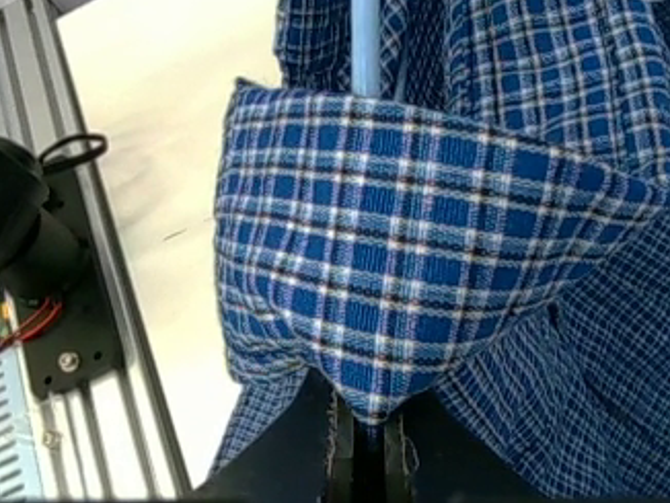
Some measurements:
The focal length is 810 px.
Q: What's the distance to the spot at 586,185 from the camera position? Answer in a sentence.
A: The range from the camera to the spot at 586,185 is 0.105 m.
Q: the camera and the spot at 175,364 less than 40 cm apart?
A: no
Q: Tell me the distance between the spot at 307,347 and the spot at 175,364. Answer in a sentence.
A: The Euclidean distance from the spot at 307,347 to the spot at 175,364 measures 0.475 m.
